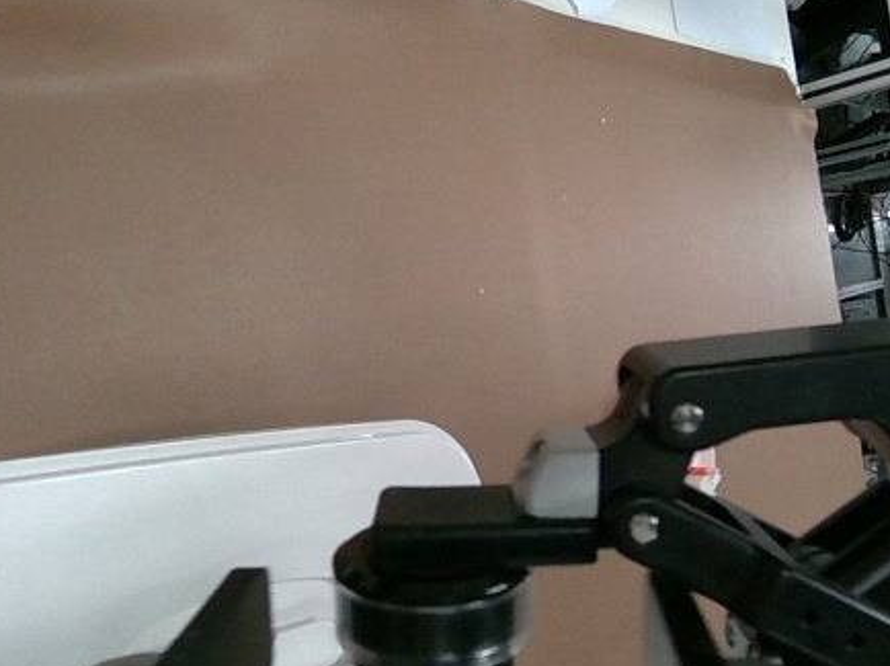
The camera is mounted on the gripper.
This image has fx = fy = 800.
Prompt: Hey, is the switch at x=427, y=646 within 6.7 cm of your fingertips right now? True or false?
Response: true

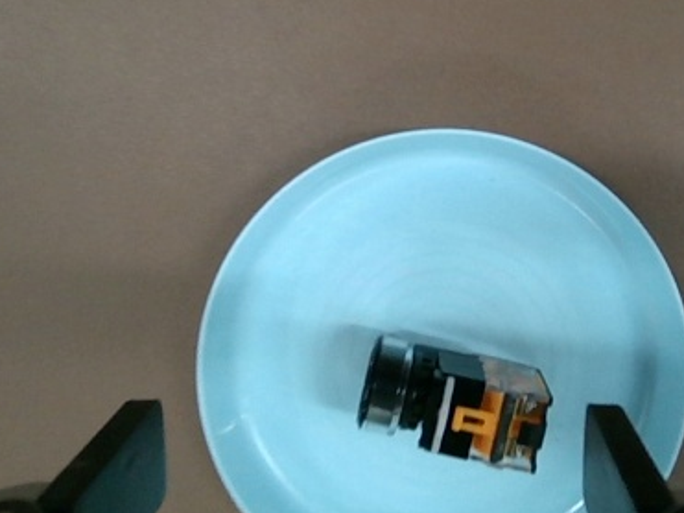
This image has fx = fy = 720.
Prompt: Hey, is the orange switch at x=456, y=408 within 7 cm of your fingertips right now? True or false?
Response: false

